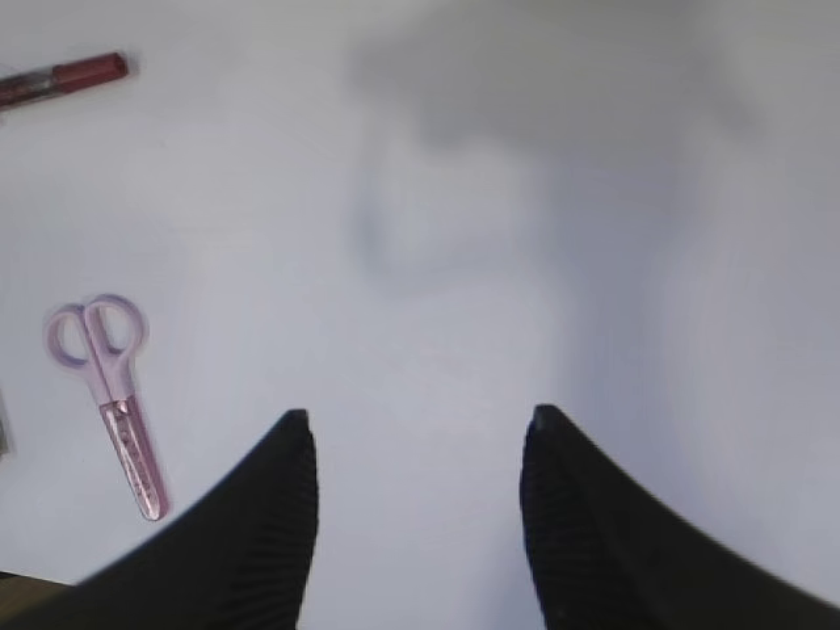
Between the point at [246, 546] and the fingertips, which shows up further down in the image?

the point at [246, 546]

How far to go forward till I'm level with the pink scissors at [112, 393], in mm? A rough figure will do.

196mm

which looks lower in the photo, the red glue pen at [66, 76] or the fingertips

the fingertips

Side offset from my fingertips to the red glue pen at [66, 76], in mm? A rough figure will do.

167mm to the left

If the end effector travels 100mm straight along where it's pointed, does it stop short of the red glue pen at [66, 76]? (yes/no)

yes

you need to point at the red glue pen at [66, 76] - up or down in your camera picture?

up

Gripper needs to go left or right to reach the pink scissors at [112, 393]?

left

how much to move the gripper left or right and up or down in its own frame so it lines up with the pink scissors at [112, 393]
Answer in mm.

158mm to the left and 119mm down

